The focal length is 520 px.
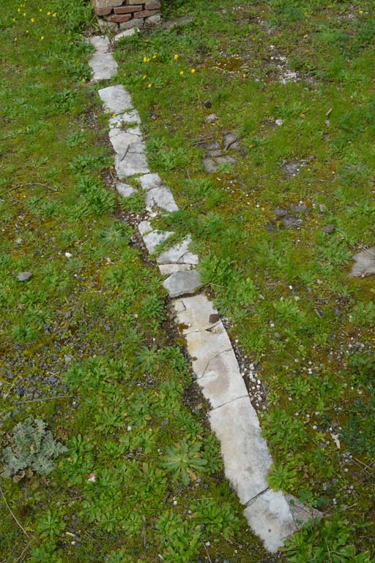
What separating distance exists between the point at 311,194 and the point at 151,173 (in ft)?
4.59

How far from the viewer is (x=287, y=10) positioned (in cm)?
619

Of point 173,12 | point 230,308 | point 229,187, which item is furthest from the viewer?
point 173,12

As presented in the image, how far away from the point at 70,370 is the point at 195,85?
135 inches

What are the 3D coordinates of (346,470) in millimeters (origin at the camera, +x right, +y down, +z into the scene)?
(855, 1018, 2799)

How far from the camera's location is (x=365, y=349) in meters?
3.26

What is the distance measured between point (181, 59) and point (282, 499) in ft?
15.6

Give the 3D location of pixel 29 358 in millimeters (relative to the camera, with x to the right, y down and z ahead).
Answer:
(-1034, 505, 3418)

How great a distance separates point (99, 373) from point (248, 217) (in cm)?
172

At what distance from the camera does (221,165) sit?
4.52 m

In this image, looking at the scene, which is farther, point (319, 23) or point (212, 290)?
point (319, 23)

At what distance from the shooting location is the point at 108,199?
433 centimetres

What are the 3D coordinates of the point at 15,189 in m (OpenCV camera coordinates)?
(-1.52, -0.82, 4.54)

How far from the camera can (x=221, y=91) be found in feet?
17.1

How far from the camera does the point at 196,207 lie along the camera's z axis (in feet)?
13.9

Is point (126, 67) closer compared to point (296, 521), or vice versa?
point (296, 521)

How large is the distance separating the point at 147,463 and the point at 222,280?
137cm

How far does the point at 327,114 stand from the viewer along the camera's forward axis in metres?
4.88

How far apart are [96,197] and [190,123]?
1.32m

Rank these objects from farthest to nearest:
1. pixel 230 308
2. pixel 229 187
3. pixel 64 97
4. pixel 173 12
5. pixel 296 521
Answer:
pixel 173 12 > pixel 64 97 > pixel 229 187 > pixel 230 308 > pixel 296 521

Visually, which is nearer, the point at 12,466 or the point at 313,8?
the point at 12,466

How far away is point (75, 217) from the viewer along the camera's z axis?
4.23 m

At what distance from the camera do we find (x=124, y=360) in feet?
10.9
